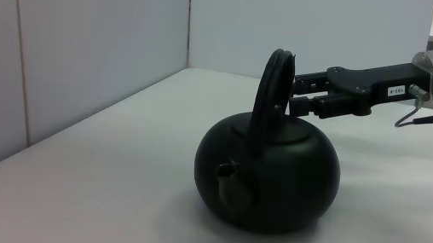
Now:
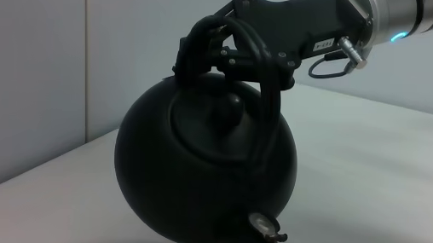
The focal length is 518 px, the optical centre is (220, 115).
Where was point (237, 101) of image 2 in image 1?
moved
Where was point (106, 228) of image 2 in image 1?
[47, 231]
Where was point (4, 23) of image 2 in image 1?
out of view
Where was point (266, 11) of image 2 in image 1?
moved
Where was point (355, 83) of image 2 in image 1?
hidden
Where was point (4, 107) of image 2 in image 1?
out of view
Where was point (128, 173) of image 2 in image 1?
moved
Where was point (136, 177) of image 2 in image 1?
moved
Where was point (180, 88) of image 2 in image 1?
moved
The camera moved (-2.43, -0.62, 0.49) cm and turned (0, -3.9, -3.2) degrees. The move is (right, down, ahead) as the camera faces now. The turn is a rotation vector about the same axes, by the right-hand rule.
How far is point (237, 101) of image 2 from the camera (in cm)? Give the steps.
Match in image 1: it moved, so can't triangulate
Estimated depth ≈ 32.2 cm
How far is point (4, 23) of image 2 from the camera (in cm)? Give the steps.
Match in image 1: out of view, so can't triangulate
Estimated depth ≈ 46.8 cm
